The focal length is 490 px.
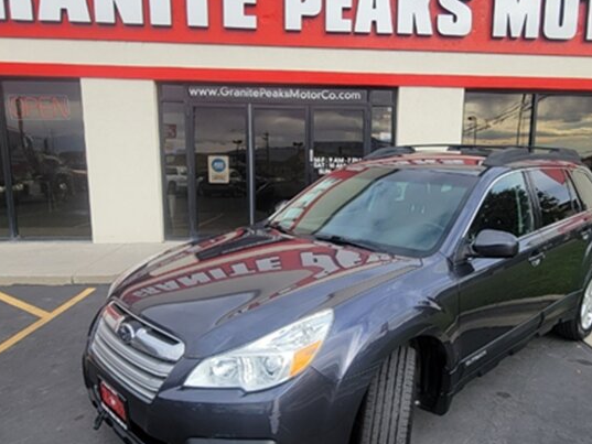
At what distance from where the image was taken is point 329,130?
930cm

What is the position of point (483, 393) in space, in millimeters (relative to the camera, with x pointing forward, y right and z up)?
(3438, 1389, -1277)

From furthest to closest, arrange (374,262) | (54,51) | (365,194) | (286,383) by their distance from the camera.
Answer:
(54,51), (365,194), (374,262), (286,383)

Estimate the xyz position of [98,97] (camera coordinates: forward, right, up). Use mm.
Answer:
(9071, -3366, 2135)

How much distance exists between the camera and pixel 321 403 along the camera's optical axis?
203 centimetres

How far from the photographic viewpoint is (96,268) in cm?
743

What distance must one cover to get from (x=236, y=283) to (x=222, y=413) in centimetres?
69

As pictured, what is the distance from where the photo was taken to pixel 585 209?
14.0ft

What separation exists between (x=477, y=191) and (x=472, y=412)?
1516mm

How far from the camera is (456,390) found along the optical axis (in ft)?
9.08

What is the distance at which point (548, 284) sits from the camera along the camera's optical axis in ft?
11.8

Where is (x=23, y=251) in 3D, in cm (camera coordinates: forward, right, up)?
(879, -451, -52)

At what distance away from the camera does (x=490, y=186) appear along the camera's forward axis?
314 centimetres

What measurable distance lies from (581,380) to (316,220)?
97.5 inches

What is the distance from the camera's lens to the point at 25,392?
3762 millimetres

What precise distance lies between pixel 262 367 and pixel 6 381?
9.51 feet

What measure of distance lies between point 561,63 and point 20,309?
924 cm

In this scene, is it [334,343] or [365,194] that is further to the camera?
[365,194]

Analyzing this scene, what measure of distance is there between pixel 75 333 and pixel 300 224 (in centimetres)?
280

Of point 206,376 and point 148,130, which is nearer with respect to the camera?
point 206,376

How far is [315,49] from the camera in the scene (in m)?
8.78

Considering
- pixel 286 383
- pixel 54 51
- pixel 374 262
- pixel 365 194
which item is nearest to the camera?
pixel 286 383
